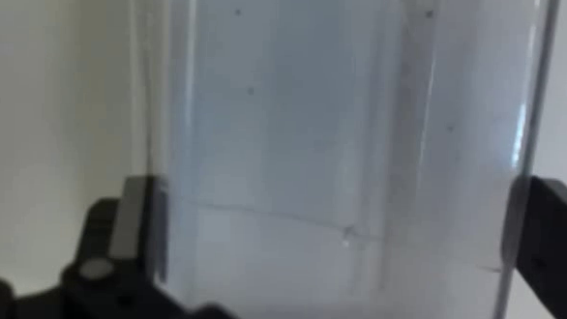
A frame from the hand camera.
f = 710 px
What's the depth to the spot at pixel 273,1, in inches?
7.8 inches.

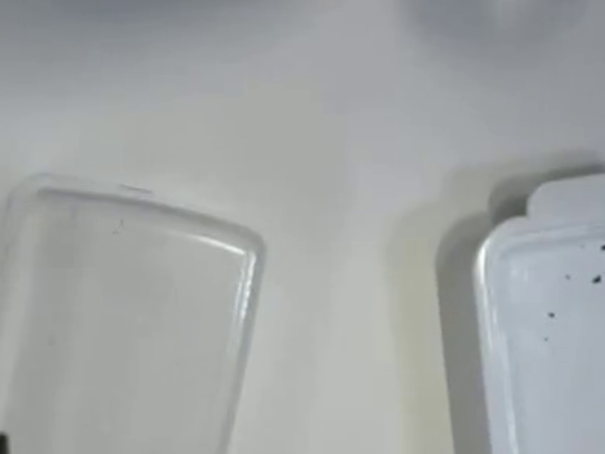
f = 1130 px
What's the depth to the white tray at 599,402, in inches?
17.5 inches.

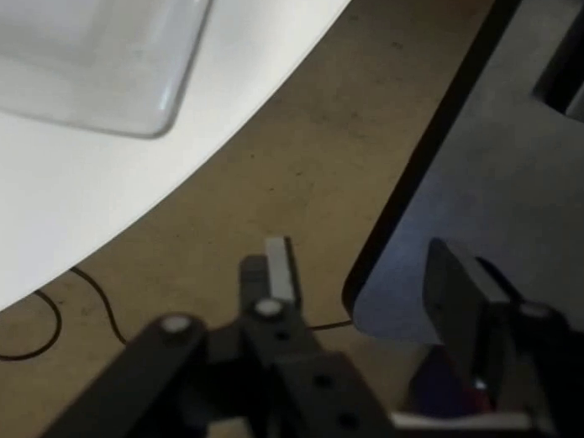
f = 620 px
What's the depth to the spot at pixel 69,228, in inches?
10.3 inches.

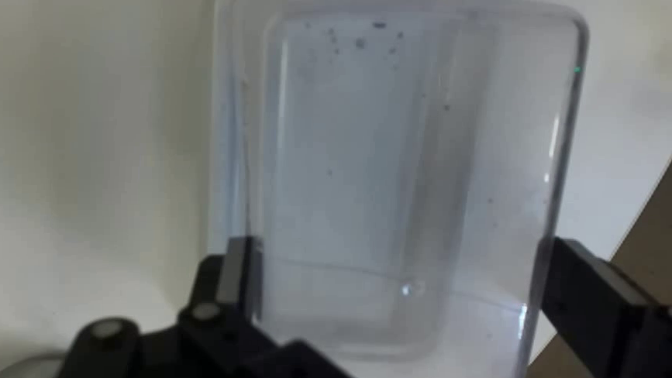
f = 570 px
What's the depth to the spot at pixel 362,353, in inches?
8.8 inches.

